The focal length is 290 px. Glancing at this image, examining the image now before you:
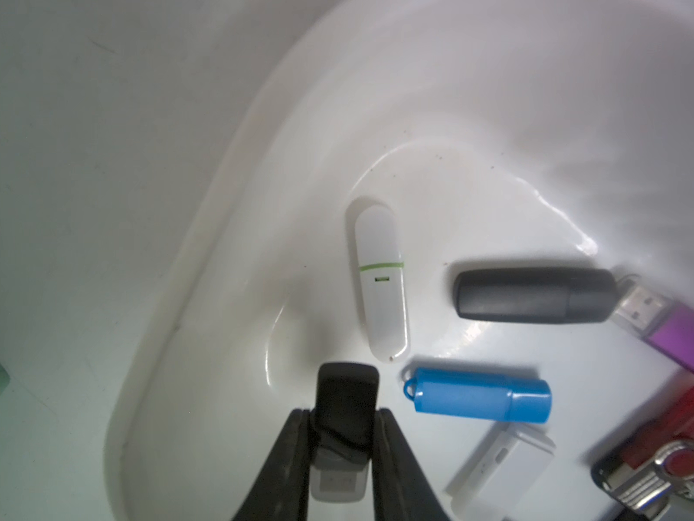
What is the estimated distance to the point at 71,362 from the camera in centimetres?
15.2

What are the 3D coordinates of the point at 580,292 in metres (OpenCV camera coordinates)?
(0.079, 0.010, 0.099)

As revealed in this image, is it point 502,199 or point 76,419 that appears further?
point 76,419

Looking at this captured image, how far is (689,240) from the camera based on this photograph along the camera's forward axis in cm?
10.1

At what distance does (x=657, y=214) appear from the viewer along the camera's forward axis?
0.100 meters

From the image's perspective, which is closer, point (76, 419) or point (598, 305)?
point (598, 305)

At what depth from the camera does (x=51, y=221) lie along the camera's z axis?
0.434ft

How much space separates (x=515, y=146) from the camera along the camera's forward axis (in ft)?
0.324

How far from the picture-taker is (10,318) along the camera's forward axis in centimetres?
15.0

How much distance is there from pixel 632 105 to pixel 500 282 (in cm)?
6.5

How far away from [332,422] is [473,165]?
0.299 feet

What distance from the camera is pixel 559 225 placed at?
0.105m

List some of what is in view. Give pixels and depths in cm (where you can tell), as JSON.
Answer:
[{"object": "box floor", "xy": [220, 405]}, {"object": "black usb flash drive", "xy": [346, 397], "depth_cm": 8.4}]

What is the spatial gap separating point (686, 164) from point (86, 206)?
22.8cm

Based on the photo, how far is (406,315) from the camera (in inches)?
4.66

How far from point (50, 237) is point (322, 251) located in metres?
0.129

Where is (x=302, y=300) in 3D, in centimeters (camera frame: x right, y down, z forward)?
(-1.9, 1.6, 12.6)
